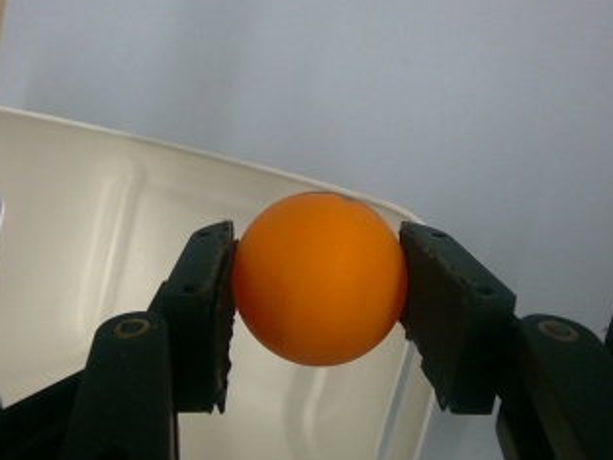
Tell me how far into the scene pixel column 343, row 183 sits, measured from the camera. No need to be exact. Tell me briefly.
Looks like 31 centimetres.
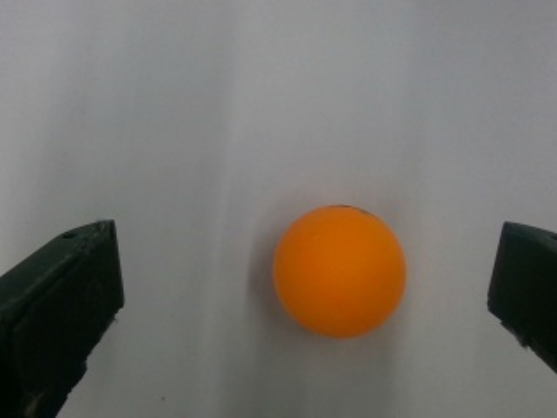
Tell me how far into the scene pixel column 227, row 136 sits, measured from the camera. No need to be exact. Tell me briefly.
Looks like 15 centimetres.
